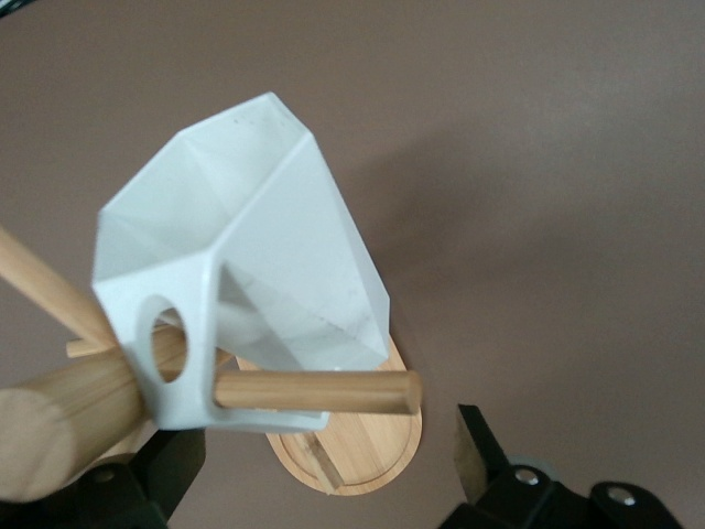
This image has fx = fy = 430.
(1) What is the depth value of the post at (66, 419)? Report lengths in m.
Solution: The camera is 0.095m from the post at (66, 419).
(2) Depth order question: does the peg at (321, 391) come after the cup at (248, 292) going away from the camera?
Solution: No
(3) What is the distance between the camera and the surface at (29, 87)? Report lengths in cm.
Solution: Estimated at 38.4cm.
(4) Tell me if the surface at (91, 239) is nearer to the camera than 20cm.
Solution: No
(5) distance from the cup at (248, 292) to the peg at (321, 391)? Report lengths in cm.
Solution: Close to 3.8cm.
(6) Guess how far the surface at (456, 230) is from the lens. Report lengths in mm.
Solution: The surface at (456, 230) sits about 369mm away.
